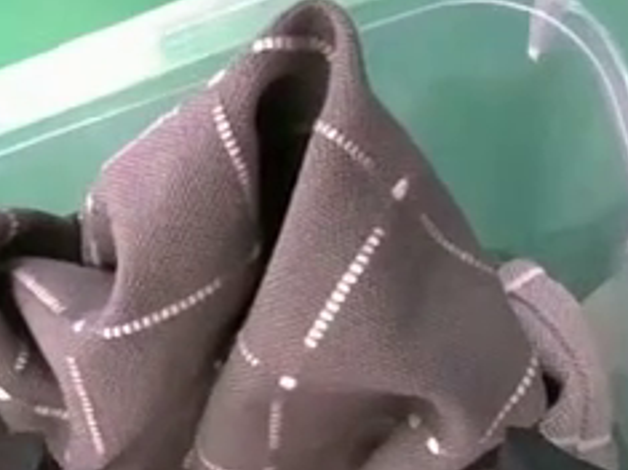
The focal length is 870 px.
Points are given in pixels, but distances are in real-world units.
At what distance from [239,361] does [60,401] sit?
39 millimetres

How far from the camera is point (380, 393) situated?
0.129 m

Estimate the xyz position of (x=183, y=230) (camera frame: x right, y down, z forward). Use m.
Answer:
(-0.019, -0.001, 0.125)

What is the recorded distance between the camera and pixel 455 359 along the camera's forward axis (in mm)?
125

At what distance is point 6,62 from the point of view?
309mm

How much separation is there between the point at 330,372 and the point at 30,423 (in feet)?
0.202

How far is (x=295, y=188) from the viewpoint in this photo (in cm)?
12.3

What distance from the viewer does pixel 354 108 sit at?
0.122 meters

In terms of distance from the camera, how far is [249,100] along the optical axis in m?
0.123

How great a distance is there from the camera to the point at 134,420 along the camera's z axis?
0.138 meters

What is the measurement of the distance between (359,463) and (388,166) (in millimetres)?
53

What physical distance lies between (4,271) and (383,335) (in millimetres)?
70

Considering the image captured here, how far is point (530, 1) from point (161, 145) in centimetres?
5.5

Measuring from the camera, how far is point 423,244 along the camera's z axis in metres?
0.126

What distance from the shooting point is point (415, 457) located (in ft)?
0.449

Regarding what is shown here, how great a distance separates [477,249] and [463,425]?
0.026 m

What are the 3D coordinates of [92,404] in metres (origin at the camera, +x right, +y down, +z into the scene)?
(-0.036, 0.027, 0.134)

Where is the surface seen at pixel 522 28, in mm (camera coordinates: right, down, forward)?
(29, -29, 132)
